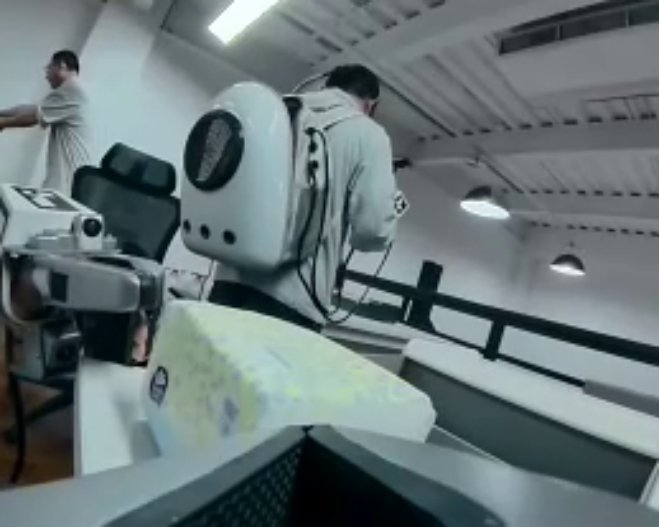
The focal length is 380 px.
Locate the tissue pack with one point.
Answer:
(260,372)

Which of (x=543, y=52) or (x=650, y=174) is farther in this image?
(x=650, y=174)

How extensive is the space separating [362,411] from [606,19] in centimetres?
260.5

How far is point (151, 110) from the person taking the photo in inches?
125.58

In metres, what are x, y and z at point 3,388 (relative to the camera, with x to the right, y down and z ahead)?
(-1.377, 0.554, 1.293)

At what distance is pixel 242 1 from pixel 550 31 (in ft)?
6.39

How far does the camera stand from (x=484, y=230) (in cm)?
500.4

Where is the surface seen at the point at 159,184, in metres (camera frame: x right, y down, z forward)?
(-0.808, -0.372, 1.696)

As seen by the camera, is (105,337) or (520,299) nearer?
(105,337)

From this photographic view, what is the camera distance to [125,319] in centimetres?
28.6

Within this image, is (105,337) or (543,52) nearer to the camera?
(105,337)

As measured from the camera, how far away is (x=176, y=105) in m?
3.30

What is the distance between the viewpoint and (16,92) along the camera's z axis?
248.7 cm

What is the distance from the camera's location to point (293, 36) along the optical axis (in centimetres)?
333.4

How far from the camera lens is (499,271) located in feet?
16.74

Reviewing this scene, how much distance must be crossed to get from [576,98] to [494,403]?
3314 millimetres

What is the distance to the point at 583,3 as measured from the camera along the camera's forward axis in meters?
1.58

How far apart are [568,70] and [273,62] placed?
2781 mm
